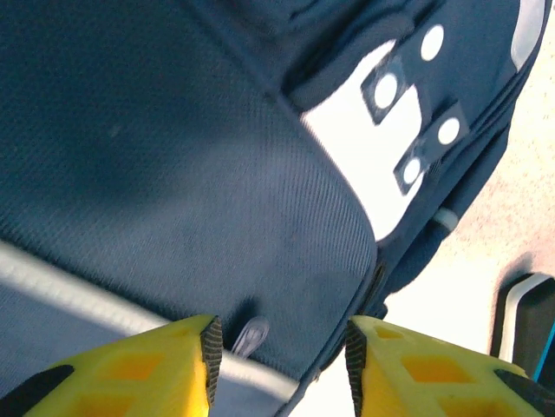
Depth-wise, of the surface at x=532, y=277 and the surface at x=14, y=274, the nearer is the surface at x=14, y=274.
